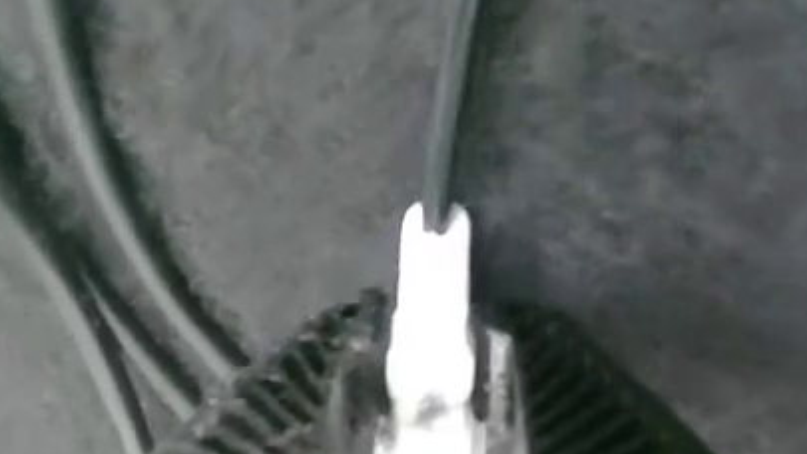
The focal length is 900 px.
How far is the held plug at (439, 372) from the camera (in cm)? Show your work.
True size ≈ 1.2 cm
Edge pixels: (385, 365), (476, 377)
Size in pixels = √((476 − 385)² + (377 − 365)²) = 92 px
Depth = focal length × true size ÷ size in pixels = 900 × 1.2 ÷ 92 = 11.7 cm
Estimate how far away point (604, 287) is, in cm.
11.0
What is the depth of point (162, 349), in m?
0.15
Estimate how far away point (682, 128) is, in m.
0.09
